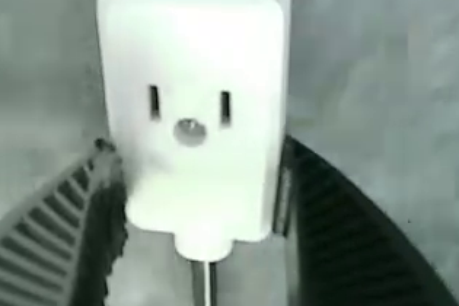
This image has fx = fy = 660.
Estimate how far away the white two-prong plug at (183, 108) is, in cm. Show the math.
Physical size ≈ 2.9 cm
Endpoints: (106, 105), (285, 112)
Apparent size = √((285 - 106)² + (112 - 105)²) = 179 px
Distance = focal length · physical size / apparent size = 660 · 2.9 / 179 = 10.7 cm
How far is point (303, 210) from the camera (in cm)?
10.4
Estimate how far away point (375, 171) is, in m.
0.128
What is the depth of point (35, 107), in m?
0.125
